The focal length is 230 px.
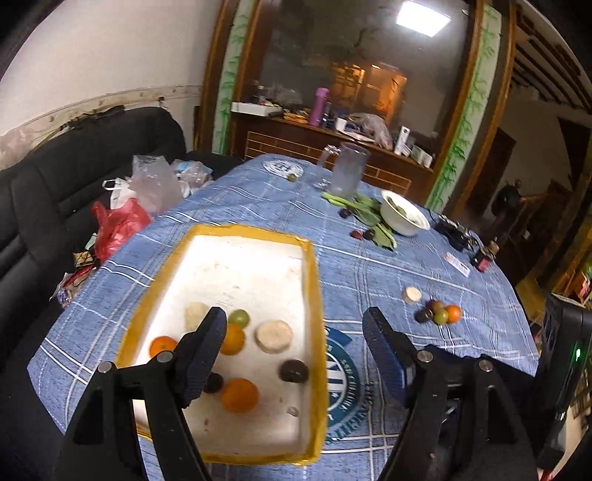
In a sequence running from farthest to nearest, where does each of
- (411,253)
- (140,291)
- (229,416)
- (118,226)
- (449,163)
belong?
(449,163) > (118,226) > (411,253) > (140,291) > (229,416)

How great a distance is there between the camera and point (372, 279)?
0.372 meters

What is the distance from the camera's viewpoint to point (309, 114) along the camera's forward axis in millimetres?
1137

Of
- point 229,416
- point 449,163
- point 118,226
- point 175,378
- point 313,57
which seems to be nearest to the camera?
point 175,378

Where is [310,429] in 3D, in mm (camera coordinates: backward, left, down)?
(-155, -15, 161)

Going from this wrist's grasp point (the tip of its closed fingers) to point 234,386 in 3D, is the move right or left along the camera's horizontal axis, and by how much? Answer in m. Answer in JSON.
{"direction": "left", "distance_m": 0.053}

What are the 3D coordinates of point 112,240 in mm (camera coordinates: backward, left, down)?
(-516, 542, -25)

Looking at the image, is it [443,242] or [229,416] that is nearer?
[229,416]

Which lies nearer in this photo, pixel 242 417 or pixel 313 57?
pixel 242 417

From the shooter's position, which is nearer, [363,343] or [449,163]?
[363,343]

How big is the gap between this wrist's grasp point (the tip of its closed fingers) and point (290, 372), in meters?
0.115

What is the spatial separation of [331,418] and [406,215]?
1.722 ft

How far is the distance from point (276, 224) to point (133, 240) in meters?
0.258

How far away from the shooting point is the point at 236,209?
0.418m

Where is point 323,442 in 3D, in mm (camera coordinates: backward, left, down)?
(-132, -23, 155)

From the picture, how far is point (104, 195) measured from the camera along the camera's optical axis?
2.172ft

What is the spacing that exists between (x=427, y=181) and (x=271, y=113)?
96.0 cm

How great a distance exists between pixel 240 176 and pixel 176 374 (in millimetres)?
554

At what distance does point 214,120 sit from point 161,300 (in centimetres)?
152.1

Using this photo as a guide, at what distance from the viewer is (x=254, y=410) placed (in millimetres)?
177

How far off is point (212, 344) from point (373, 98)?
1413 mm

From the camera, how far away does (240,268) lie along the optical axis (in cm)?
32.6

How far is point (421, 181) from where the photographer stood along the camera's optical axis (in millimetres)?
1106

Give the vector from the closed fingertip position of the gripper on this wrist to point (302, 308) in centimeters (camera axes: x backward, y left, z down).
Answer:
(-16.5, -1.1, 4.4)

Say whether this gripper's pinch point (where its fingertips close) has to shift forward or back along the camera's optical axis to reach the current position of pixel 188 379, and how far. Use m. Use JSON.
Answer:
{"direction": "back", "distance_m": 0.066}

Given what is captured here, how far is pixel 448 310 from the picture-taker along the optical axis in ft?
1.031

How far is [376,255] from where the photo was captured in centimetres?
41.3
